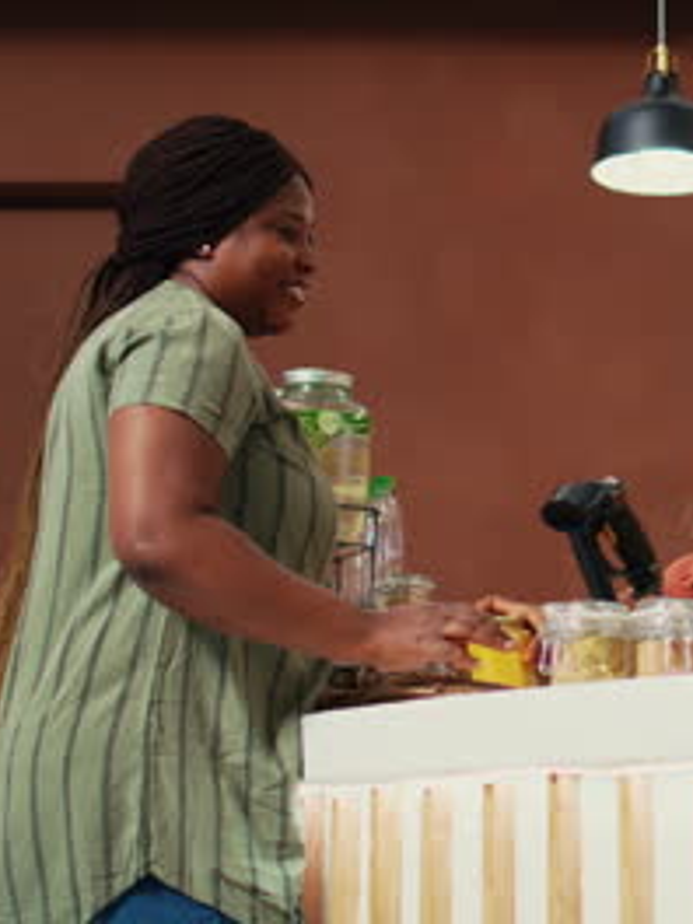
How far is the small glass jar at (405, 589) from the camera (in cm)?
379.2
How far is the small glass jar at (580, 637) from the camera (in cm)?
342.2
